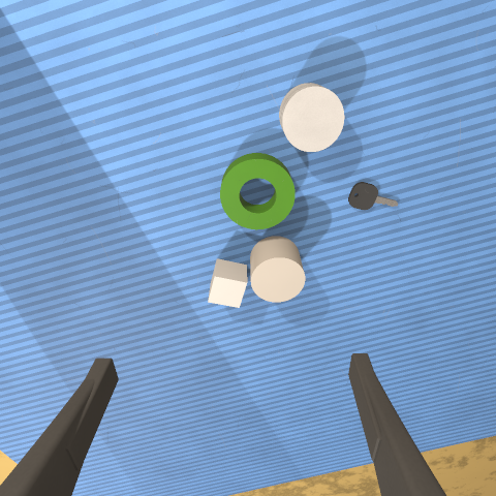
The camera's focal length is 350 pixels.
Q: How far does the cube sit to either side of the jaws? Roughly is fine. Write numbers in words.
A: Two centimetres to the left
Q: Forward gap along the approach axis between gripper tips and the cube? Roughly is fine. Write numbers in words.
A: Eighteen centimetres
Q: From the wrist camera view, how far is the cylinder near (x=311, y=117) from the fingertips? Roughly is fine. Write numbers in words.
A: Twenty centimetres
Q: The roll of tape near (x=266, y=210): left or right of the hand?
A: Right
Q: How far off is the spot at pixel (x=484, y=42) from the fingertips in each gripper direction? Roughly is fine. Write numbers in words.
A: Nineteen centimetres to the right, eleven centimetres up and twenty-one centimetres forward
